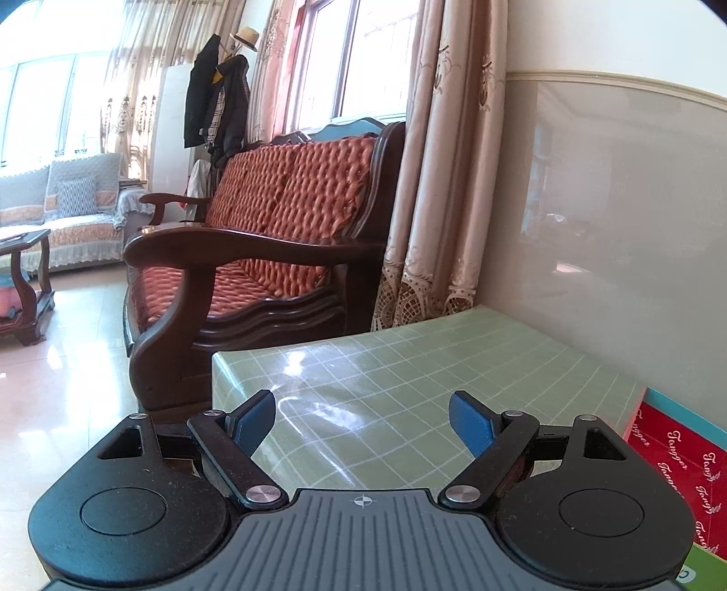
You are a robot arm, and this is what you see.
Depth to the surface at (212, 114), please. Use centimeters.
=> The depth is 166.3 cm.
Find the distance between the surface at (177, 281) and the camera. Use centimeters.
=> Looks like 80.3 cm.
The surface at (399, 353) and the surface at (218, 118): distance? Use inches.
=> It comes to 76.8 in.
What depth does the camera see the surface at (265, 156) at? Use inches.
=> Its depth is about 50.7 in.
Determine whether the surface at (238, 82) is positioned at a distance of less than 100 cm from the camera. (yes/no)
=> No.
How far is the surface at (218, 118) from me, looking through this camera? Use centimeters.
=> Roughly 164.8 cm from the viewpoint.
